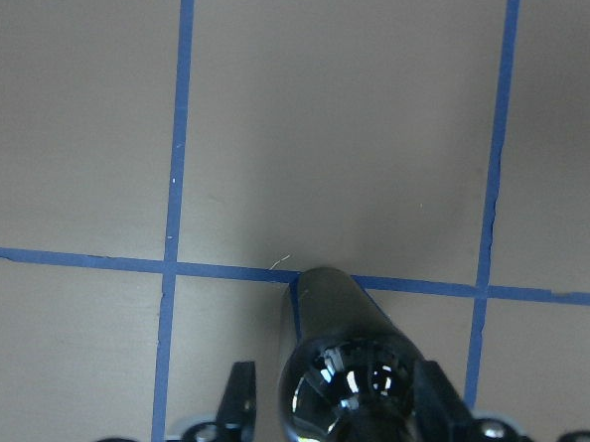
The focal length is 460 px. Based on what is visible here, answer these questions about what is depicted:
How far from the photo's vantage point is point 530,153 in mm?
348

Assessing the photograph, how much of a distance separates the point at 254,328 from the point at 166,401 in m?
0.091

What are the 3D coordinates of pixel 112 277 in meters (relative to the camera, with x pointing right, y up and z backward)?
(-0.140, -0.044, -0.356)

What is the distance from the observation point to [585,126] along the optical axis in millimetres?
347

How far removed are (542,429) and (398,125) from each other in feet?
0.870

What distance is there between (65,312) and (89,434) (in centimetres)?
9.9

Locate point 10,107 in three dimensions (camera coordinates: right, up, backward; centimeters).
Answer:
(-21.6, 8.6, -34.9)

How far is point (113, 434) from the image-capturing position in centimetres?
36.3

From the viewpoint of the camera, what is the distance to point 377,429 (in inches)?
6.00

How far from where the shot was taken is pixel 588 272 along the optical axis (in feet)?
1.158

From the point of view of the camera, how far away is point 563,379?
1.174ft

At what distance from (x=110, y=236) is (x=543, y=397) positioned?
360mm

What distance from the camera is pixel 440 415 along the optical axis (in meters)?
0.126

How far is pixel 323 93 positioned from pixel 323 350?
0.216m

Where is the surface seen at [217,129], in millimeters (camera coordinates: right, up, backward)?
(-59, 69, -349)

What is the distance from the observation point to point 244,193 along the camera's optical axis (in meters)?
0.352

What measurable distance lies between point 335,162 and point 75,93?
20.3 centimetres

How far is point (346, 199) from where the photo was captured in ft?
1.152
